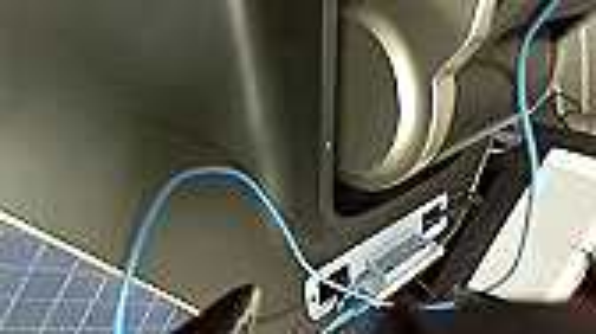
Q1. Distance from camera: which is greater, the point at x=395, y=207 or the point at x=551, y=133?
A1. point at x=551, y=133

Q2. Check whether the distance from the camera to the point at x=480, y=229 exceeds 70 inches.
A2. No

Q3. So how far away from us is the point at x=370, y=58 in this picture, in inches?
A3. 6.6

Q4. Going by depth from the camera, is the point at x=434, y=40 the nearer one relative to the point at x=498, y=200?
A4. Yes

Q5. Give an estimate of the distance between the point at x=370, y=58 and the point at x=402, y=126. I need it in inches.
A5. 1.6

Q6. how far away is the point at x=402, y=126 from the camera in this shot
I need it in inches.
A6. 6.6

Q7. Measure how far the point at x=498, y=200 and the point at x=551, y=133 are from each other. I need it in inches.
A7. 10.7

